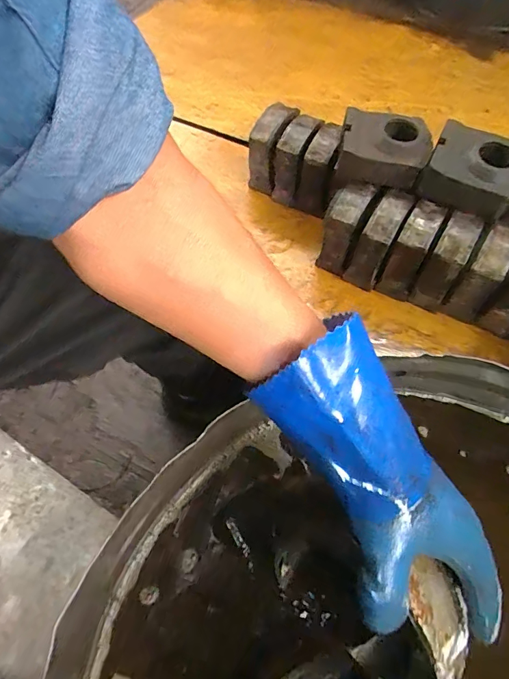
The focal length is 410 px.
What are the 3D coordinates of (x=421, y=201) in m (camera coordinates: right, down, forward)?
(0.346, -0.285, 0.851)

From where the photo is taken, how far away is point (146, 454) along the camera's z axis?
2.408 feet

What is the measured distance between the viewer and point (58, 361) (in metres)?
0.385

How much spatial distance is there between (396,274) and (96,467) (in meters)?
0.719

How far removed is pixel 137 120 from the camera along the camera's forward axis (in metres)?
0.199

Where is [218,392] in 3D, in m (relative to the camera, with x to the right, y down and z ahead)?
(-0.036, 0.053, 0.414)

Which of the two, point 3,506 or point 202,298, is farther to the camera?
point 3,506

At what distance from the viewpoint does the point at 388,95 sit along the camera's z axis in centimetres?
138.6

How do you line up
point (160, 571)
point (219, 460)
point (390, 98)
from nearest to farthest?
point (160, 571)
point (219, 460)
point (390, 98)

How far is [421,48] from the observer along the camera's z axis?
1.545 meters

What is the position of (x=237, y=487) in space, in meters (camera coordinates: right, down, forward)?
(-0.018, 0.149, 0.416)

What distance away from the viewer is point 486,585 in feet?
0.877

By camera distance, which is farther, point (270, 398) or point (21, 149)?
point (270, 398)

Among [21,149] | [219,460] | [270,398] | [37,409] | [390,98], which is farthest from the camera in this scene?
[390,98]

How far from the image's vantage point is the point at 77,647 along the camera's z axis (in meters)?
0.347

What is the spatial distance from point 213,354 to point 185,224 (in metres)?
0.084

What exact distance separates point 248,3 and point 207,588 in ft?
7.356

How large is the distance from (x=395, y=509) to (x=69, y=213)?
0.244m

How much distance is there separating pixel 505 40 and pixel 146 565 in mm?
2169

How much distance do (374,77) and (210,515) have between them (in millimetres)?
1580

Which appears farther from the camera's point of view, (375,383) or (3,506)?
(3,506)

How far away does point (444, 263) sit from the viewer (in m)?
0.823

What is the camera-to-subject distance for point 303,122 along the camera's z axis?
3.315 feet
